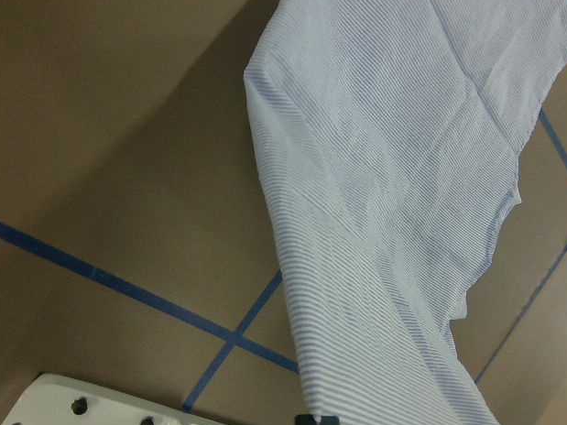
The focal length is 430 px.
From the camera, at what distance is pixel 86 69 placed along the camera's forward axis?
0.886 feet

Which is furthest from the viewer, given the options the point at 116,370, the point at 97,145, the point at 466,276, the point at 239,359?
the point at 466,276

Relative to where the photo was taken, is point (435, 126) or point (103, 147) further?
point (435, 126)

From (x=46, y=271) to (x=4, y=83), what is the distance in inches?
4.93

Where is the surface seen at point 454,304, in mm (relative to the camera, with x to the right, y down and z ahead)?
(197, 106, 489)

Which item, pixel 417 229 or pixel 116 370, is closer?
pixel 116 370

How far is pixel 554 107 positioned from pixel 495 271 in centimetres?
21.2

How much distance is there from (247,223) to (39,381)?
18.8 centimetres

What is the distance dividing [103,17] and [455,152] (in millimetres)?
338

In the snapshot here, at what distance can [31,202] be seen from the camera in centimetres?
28.1

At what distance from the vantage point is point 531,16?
438 millimetres

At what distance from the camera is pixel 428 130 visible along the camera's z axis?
1.332ft

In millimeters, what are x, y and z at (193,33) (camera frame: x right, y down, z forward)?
(-61, -122, 292)

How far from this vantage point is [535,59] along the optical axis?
18.01 inches

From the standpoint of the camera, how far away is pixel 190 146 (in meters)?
0.31

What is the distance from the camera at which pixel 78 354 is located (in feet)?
1.05

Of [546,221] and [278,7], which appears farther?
[546,221]

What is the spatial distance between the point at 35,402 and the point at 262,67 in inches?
11.24

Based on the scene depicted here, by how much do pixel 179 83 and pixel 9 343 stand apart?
217 millimetres

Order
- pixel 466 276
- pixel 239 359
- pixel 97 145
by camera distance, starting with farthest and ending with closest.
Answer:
pixel 466 276 → pixel 239 359 → pixel 97 145

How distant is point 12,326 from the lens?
0.30 meters

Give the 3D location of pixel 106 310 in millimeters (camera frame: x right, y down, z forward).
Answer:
(-133, 74, 322)

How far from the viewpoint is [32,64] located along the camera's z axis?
258 millimetres
